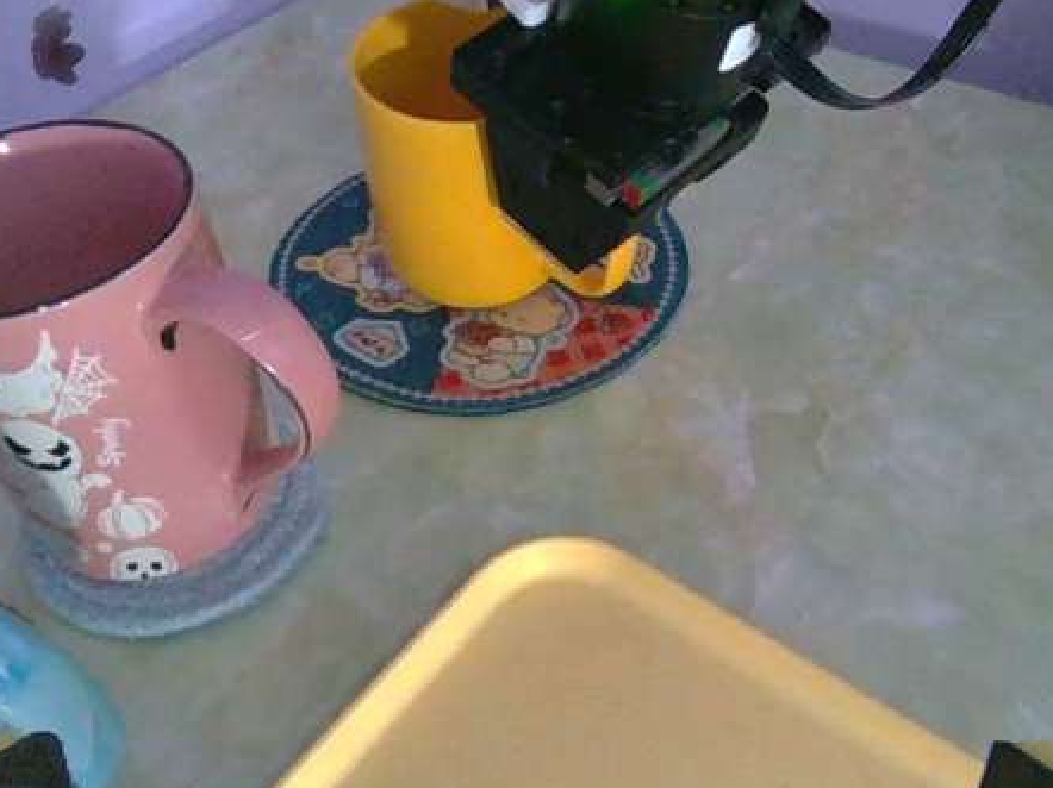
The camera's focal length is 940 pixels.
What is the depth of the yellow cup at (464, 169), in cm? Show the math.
Physical size ≈ 11.8 cm
Edges: (376, 20), (535, 288)
Size in the image = √((535 − 376)² + (288 − 20)²) = 312 px
Distance from the camera = focal length × physical size ÷ size in the image = 940 × 11.8 ÷ 312 = 35.6 cm
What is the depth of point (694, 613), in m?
0.28
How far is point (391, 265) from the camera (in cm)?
38.6
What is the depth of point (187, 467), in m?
0.27
